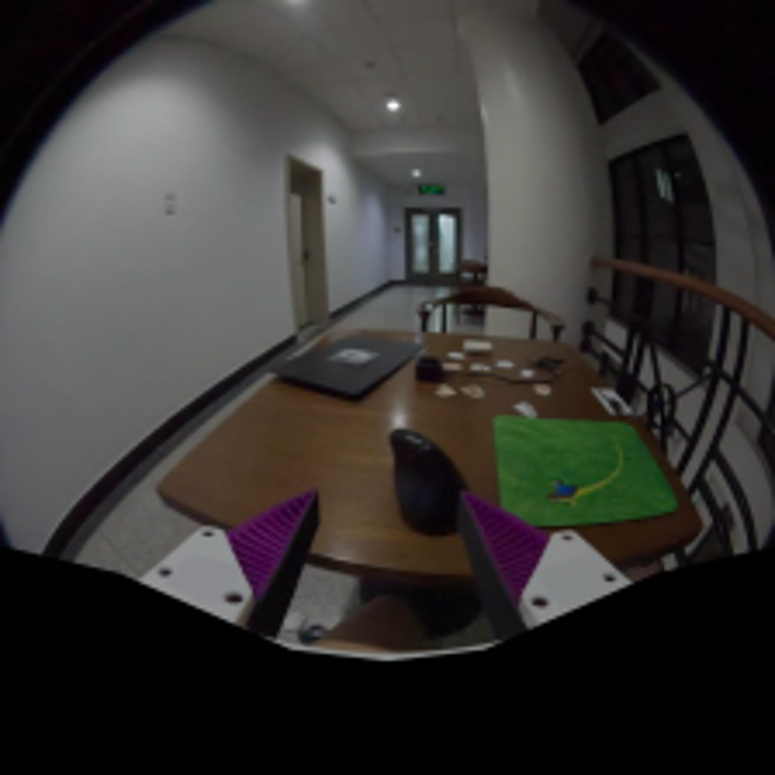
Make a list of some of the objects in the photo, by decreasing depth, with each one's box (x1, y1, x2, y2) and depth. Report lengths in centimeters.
- wooden chair: [419, 287, 564, 343]; 138.3 cm
- black laptop: [273, 336, 422, 398]; 61.5 cm
- small black box: [415, 356, 443, 384]; 55.7 cm
- green mouse pad: [495, 415, 678, 526]; 31.4 cm
- black vertical mouse: [391, 429, 467, 536]; 25.1 cm

